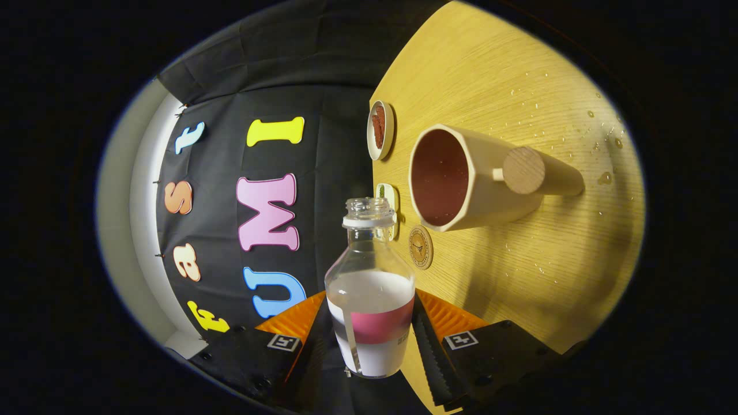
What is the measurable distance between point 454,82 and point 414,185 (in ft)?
0.956

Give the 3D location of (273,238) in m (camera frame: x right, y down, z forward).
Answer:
(-0.430, 0.116, 0.709)

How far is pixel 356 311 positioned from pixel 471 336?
0.068 metres

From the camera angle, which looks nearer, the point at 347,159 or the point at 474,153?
the point at 474,153

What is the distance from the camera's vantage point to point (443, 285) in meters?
0.326

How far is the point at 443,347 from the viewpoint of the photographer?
66 mm

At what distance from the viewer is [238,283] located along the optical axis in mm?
663

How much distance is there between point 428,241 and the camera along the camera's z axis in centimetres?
37.4

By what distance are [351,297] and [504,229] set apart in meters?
0.205

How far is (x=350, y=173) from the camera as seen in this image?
2.575 feet

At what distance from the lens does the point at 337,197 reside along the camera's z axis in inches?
30.33

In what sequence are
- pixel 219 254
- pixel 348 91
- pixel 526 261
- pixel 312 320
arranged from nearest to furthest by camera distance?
1. pixel 312 320
2. pixel 526 261
3. pixel 219 254
4. pixel 348 91

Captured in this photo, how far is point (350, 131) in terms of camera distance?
788mm

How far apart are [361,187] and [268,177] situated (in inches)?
16.21

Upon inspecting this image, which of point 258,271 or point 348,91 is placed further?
point 348,91

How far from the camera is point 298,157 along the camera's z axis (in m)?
0.738

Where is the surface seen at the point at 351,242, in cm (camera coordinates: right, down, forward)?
(-1.4, 2.0, 11.6)
